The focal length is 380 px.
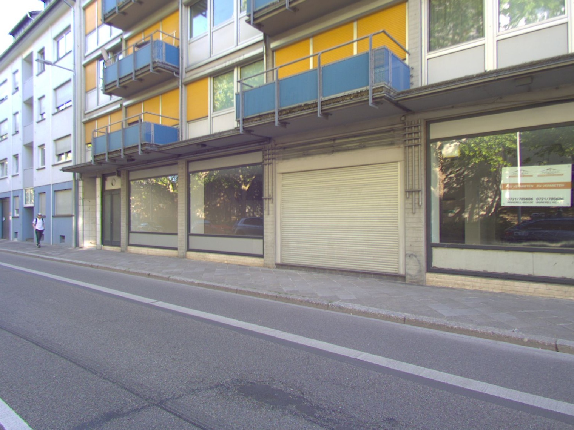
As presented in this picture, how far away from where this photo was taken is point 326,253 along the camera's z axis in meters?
9.57

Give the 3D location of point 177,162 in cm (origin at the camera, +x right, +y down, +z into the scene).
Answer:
(-394, -182, 1321)

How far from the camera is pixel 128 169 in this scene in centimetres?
1505

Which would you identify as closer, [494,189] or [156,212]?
[494,189]

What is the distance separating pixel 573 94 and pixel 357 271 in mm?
5069

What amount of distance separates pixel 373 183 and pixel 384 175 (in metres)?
0.32

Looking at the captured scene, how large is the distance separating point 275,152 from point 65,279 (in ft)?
21.3

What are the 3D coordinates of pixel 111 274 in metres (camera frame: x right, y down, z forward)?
(-5.15, 1.70, 10.70)

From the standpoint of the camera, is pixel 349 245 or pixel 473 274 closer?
pixel 473 274

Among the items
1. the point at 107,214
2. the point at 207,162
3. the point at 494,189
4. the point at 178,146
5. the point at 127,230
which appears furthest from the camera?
the point at 107,214

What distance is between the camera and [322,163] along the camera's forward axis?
31.5ft

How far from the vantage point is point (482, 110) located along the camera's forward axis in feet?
24.7

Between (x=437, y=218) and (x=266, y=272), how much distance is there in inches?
171

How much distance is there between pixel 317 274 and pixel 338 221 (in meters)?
1.37

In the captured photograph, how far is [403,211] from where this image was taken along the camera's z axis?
8366mm

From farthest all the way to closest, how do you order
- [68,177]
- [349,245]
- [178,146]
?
[68,177], [178,146], [349,245]

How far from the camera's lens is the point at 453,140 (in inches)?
320

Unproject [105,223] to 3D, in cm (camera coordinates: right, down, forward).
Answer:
(-825, 39, 1649)

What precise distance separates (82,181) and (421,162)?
630 inches

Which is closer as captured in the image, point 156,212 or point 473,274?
point 473,274

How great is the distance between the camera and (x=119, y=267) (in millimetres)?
11522

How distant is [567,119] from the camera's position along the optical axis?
673 centimetres

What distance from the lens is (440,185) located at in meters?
8.50
